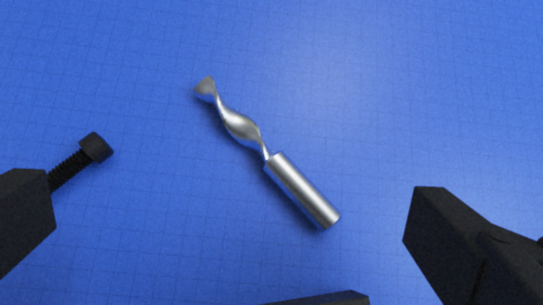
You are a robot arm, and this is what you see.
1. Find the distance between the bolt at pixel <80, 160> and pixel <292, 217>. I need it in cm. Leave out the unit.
9.0
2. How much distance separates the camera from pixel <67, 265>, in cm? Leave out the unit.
12.9
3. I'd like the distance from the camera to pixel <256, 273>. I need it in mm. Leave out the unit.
134
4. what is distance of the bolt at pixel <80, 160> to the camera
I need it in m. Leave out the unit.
0.132
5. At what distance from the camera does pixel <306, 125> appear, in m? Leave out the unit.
0.154
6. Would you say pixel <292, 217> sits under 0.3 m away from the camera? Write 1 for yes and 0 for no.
1
